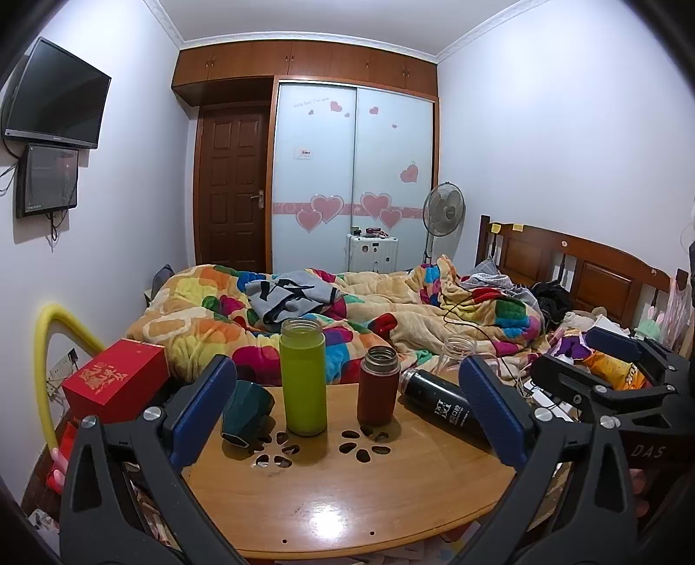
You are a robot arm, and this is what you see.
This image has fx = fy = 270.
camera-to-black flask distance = 380 mm
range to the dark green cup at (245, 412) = 328 mm
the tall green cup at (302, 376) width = 60 mm
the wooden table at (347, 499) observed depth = 252 mm
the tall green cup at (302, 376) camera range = 336 mm
